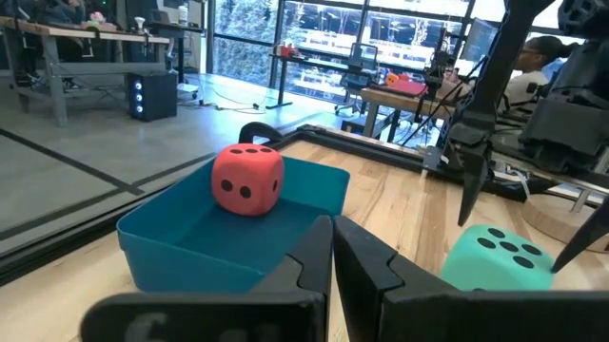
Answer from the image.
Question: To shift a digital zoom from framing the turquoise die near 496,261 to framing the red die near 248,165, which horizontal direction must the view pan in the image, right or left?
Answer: left

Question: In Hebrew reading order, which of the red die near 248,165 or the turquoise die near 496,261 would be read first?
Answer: the turquoise die

